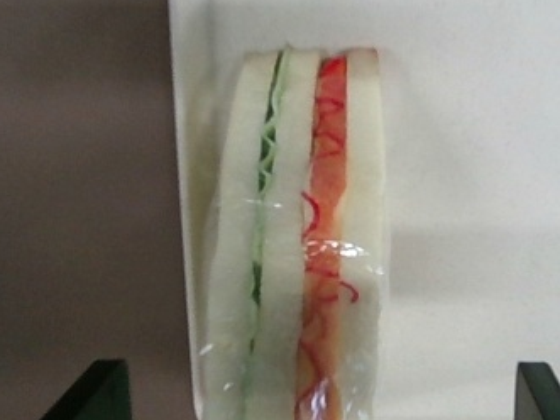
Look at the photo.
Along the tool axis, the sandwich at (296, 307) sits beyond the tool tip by 1.7 cm.
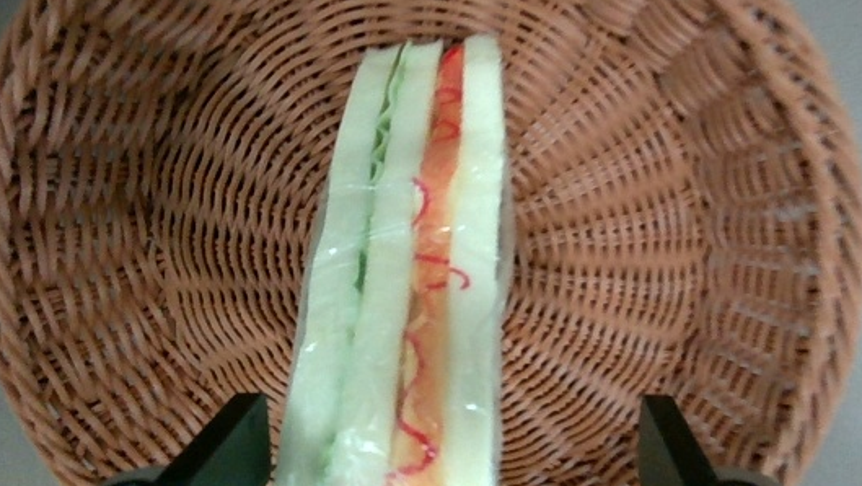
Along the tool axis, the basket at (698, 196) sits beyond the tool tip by 8.3 cm.
